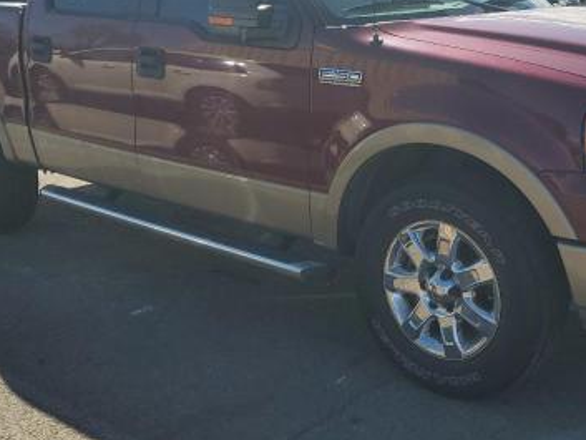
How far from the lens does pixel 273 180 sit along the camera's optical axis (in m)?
4.13

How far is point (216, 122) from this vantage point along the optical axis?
4.30m

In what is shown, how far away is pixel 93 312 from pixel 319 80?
6.14 feet

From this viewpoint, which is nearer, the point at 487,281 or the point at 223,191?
the point at 487,281

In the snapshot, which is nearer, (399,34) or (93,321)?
(399,34)

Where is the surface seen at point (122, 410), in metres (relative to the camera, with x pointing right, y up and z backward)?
(-0.68, -0.76, -3.78)

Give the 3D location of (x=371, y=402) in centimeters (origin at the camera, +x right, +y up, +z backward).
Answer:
(32, -74, -372)

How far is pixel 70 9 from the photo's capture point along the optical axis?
516cm

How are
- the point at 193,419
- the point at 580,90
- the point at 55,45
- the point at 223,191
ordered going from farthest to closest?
the point at 55,45 > the point at 223,191 > the point at 193,419 > the point at 580,90

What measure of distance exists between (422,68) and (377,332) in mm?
1153

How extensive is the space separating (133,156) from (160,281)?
813 mm

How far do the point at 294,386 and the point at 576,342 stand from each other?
1.33 m

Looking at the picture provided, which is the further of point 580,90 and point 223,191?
point 223,191

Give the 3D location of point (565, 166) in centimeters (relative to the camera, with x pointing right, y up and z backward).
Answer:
(95, 18, -311)

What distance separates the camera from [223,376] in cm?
405

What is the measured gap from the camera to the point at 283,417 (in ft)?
12.0

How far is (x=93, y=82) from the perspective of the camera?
4.96 m

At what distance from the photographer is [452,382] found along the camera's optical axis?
362 centimetres

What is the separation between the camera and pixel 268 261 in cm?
409

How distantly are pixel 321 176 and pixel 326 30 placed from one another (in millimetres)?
631

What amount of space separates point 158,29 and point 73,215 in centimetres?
258

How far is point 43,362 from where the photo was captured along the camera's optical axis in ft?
14.0

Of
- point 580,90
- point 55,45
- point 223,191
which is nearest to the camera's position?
point 580,90
